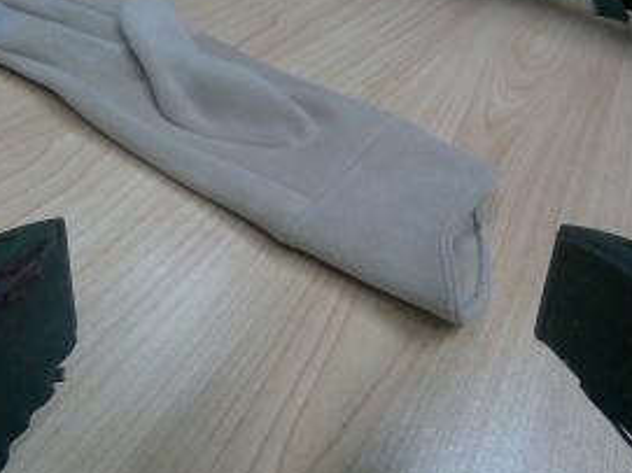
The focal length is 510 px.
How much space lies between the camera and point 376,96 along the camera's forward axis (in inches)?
9.54

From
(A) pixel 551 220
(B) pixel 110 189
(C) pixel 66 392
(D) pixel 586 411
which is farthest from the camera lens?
(A) pixel 551 220

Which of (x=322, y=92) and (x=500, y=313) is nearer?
(x=500, y=313)

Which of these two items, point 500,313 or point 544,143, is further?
point 544,143

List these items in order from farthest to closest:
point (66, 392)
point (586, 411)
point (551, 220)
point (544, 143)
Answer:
1. point (544, 143)
2. point (551, 220)
3. point (586, 411)
4. point (66, 392)

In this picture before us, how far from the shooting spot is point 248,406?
125mm

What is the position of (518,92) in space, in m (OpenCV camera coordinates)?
(0.103, -0.075, 0.272)

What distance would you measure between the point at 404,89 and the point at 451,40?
75 millimetres

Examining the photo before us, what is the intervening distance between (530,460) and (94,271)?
12.6 cm

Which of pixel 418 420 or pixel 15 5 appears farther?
pixel 15 5

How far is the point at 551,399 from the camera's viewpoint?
146 millimetres

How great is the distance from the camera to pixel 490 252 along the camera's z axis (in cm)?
18.1

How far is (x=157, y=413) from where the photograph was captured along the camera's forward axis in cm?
11.9

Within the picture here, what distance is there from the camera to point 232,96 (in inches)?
7.86

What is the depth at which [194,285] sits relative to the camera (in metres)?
0.146

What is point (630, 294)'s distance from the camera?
0.244 feet

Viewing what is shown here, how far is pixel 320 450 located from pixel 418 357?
0.132 ft

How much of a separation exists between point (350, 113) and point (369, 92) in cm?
3.8

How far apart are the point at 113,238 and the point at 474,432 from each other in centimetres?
11.5

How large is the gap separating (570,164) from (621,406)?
17.7cm

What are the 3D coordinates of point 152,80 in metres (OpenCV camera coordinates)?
(-0.068, -0.065, 0.202)

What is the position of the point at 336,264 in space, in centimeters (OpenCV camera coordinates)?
(0.6, 0.9, 16.1)

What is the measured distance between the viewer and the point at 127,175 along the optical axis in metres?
0.172
